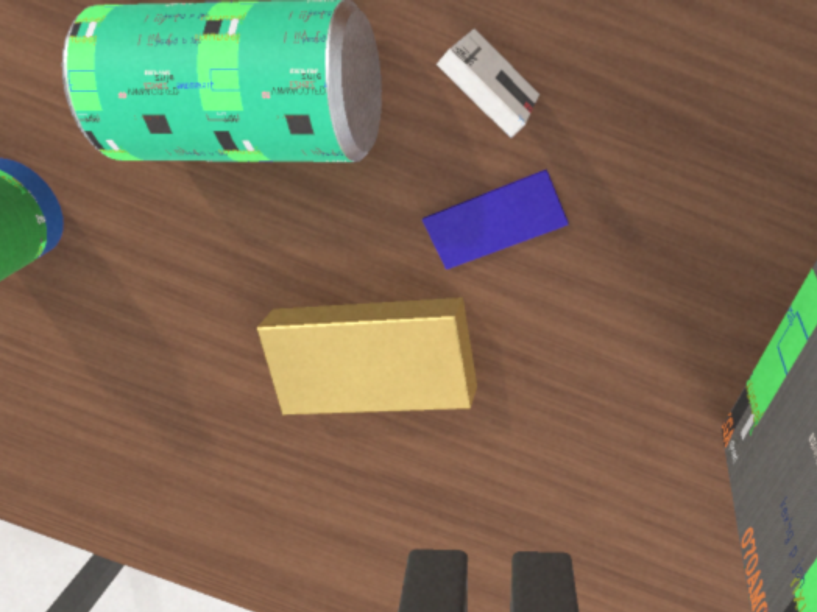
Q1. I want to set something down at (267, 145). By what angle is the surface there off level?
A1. About 40 deg

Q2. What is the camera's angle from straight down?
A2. About 29 deg

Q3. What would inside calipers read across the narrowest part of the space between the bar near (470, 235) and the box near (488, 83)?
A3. About 0.03 meters

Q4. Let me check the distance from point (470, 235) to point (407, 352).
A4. About 0.07 meters

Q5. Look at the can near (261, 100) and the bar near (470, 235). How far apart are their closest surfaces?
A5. About 0.05 meters

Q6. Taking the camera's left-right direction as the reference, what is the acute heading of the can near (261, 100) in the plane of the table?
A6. About 5 deg

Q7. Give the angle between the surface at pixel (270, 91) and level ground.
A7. About 5 deg

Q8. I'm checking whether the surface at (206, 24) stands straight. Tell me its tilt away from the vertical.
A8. About 34 deg

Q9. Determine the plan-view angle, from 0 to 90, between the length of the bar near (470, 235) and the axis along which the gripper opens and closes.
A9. About 25 deg

